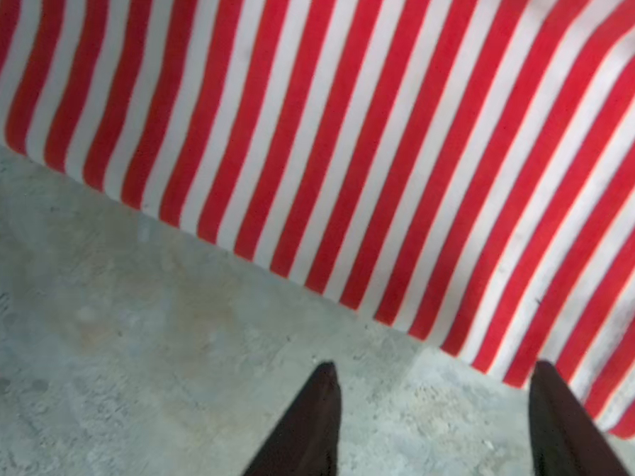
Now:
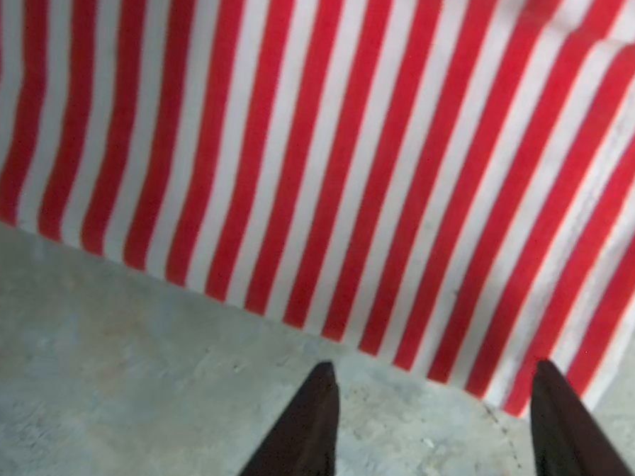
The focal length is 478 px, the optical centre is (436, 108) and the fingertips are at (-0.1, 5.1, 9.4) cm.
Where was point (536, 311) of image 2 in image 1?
[619, 325]
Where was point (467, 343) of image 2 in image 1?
[545, 350]
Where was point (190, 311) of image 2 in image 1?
[279, 299]
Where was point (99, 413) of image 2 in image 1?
[176, 392]
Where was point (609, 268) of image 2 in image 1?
out of view
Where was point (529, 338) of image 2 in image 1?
[610, 351]
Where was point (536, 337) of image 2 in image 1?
[617, 350]
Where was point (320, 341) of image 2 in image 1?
[399, 336]
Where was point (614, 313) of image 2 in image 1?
out of view
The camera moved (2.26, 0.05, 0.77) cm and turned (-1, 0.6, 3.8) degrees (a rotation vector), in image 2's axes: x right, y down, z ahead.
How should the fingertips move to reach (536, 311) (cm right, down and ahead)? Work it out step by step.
Same point in image 1: (619, 325)
Lens distortion: small
Without the rotation = (619, 325) rotated by (1, -0.6, -3.8) degrees = (625, 302)
Disparity in x = 625 - 536 = 89 px
Pixels from centre = 625 - 436 = 189 px
Depth = (focal length × move right - pixels from centre × move ahead) / disparity = (478 × 2.26 - 189 × 0.77) / 89 = (1080.28 - 145.53) / 89 = 934.75 / 89 = 10.5 cm
Right of the camera ≈ 2.2 cm
Down from the camera ≈ 4.2 cm
From the fingertips = (right, down, depth) - fingertips = (2.2, 4.2, 10.5) - (-0.1, 5.1, 9.4) = (2.3, -0.9, 1.1) cm
Between the fingers? maybe
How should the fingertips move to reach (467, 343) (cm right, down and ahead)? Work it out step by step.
Same point in image 1: (545, 350)
Lens distortion: small
Without the rotation = (545, 350) rotated by (1, -0.6, -3.8) degrees = (554, 332)
Disparity in x = 554 - 467 = 87 px
Pixels from centre = 554 - 436 = 118 px
Depth = (focal length × move right - pixels from centre × move ahead) / disparity = (478 × 2.26 - 118 × 0.77) / 87 = (1080.28 - 90.86) / 87 = 989.42 / 87 = 11.4 cm
Right of the camera ≈ 0.8 cm
Down from the camera ≈ 5.2 cm
From the fingertips = (right, down, depth) - fingertips = (0.8, 5.2, 11.4) - (-0.1, 5.1, 9.4) = (0.9, 0.1, 2.0) cm
Between the fingers? no
